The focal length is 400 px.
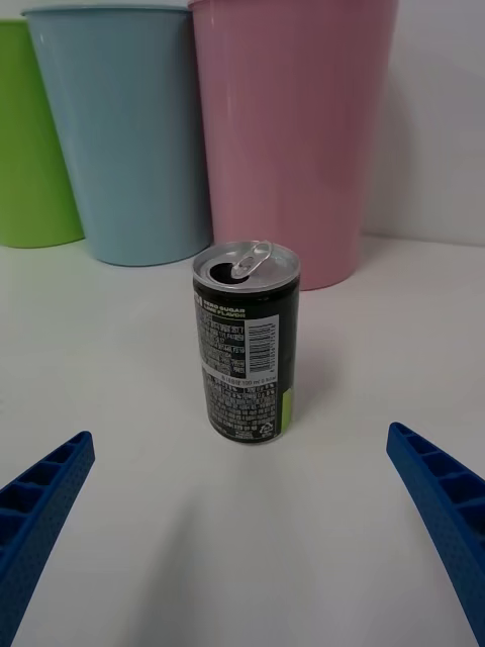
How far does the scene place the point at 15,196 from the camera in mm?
439

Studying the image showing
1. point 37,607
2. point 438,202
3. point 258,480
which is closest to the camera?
point 37,607

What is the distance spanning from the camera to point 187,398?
0.260 m

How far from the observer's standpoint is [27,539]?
0.093 m

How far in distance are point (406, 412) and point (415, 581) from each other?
0.325ft

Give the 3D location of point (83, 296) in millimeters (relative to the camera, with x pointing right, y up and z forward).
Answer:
(-148, 29, 379)

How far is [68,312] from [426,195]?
384mm

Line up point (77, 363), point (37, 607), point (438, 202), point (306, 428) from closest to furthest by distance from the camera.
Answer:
point (37, 607)
point (306, 428)
point (77, 363)
point (438, 202)

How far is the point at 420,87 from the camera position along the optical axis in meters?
0.373

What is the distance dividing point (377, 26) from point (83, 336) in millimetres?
312

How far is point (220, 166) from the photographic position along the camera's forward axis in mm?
334

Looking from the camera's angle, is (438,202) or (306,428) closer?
(306,428)

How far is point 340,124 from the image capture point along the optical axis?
0.294m

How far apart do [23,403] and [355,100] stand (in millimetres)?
316

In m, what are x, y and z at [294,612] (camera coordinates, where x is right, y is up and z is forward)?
(0.023, -0.115, 0.157)

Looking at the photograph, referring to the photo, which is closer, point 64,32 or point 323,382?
point 323,382

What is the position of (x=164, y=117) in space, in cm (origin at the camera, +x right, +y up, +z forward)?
(-6.6, 18.6, 35.2)

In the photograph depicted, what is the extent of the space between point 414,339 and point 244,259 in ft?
0.575

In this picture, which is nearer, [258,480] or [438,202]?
[258,480]

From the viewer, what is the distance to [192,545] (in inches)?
7.14

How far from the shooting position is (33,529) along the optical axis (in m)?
0.096

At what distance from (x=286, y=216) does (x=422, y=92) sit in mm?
194

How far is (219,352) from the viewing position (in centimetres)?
19.5
